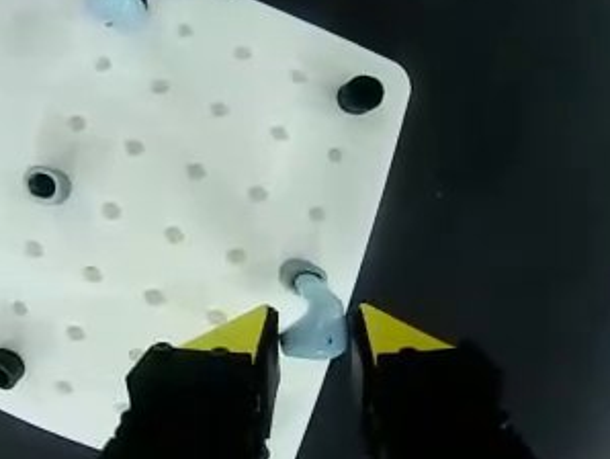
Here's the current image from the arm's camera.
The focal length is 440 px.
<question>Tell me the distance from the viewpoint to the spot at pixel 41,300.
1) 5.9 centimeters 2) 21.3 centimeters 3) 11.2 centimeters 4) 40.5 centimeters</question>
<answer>3) 11.2 centimeters</answer>
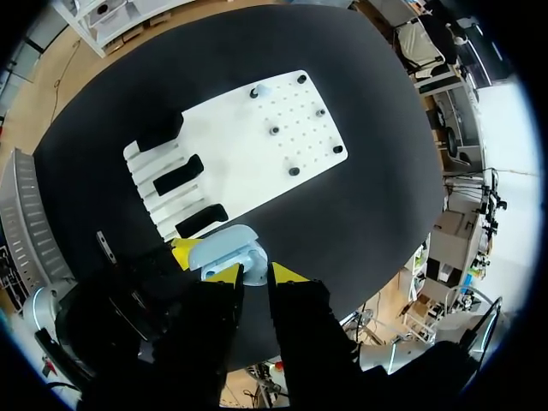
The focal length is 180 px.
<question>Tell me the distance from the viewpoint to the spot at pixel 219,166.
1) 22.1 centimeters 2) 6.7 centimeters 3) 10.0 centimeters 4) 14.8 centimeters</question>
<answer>1) 22.1 centimeters</answer>
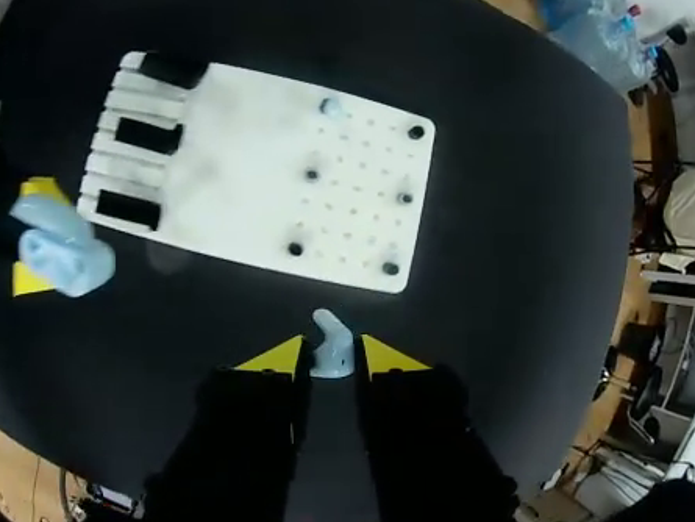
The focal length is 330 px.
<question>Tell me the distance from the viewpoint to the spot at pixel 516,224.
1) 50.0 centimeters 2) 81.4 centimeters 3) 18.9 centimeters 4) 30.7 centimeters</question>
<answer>4) 30.7 centimeters</answer>
